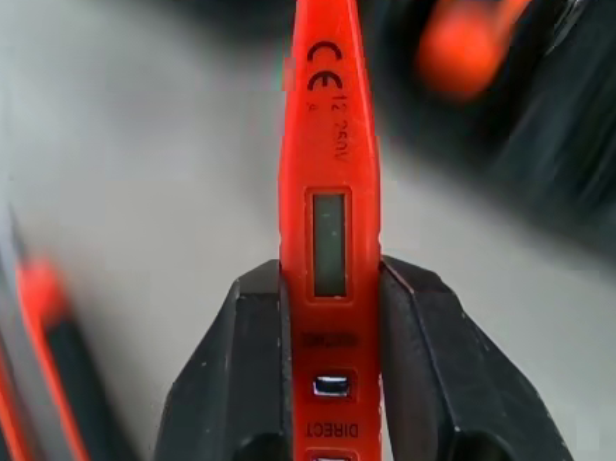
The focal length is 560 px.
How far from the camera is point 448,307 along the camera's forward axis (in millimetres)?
79

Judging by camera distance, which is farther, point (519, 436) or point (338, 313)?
point (338, 313)

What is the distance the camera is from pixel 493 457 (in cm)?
5.9

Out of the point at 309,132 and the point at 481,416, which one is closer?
the point at 481,416

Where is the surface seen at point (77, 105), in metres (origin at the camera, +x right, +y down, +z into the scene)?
(-0.060, -0.033, 0.143)

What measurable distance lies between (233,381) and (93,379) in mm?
82

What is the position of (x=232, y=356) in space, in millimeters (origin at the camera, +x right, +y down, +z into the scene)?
(-9, 16, 68)

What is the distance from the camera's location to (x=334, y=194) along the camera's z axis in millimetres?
89

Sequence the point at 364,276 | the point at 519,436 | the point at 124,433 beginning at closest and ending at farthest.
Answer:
the point at 519,436, the point at 364,276, the point at 124,433

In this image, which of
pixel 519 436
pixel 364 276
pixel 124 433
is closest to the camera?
pixel 519 436

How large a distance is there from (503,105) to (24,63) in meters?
0.123

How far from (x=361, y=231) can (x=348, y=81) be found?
0.078ft

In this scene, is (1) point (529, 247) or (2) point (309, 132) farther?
(1) point (529, 247)

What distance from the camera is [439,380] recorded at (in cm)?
6.4

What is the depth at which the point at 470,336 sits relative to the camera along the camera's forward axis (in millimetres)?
72

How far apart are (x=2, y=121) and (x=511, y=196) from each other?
0.436 ft

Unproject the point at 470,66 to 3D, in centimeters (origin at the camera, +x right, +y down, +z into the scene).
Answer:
(3.8, -3.9, 13.5)

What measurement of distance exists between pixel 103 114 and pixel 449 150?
88 millimetres

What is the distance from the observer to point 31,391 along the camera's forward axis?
0.129m

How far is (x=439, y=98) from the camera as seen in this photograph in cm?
13.7

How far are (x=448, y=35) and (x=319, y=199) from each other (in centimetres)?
7.0

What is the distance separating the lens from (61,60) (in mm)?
144

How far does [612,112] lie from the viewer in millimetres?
138
